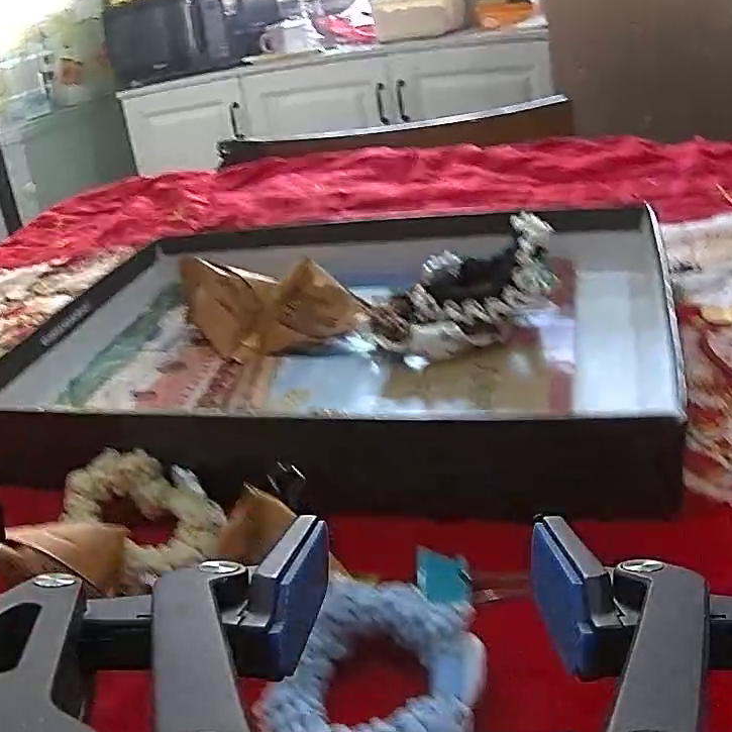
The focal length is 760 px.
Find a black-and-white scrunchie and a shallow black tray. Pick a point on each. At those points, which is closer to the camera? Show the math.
Black-and-white scrunchie: pixel (473, 301), depth ≈ 34.5 cm
Shallow black tray: pixel (336, 462), depth ≈ 25.6 cm
Compare the depths: 25.6 < 34.5
Closer to the camera: shallow black tray
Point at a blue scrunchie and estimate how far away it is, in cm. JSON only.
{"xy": [382, 674], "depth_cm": 19.6}
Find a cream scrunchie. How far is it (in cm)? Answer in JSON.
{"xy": [134, 498], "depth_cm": 26.7}
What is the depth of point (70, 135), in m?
2.097
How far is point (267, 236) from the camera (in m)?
0.464
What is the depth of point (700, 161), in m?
0.598
